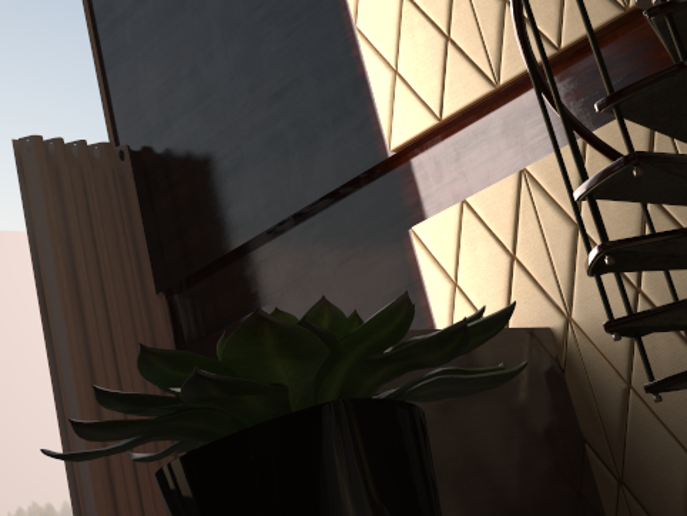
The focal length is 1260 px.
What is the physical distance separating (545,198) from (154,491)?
2496 mm

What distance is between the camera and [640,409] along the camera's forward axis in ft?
14.4

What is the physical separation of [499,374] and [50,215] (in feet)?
18.6

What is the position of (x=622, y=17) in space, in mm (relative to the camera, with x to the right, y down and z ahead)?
(981, -849, 4493)

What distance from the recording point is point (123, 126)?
6.67m

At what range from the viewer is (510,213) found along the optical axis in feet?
15.7

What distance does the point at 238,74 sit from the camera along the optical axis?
599 cm

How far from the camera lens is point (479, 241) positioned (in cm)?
489

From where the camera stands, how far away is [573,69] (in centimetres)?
472

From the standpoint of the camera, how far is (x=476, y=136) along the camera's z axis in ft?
16.5

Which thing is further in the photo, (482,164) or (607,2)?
(482,164)

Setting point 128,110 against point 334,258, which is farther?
point 128,110

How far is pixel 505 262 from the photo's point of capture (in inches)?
189

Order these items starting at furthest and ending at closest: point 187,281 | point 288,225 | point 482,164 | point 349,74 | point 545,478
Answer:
1. point 187,281
2. point 288,225
3. point 349,74
4. point 482,164
5. point 545,478

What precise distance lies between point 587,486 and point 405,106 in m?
1.68

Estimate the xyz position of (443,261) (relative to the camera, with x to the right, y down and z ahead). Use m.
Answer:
(0.39, 0.01, 5.01)

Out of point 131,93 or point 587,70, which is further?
point 131,93

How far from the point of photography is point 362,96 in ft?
17.7

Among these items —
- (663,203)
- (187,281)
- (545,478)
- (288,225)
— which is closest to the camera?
(663,203)

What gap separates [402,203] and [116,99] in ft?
7.00

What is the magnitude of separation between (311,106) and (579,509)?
85.7 inches

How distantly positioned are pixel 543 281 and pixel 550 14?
0.98 metres

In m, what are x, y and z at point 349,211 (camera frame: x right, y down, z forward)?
(0.03, -0.20, 5.53)
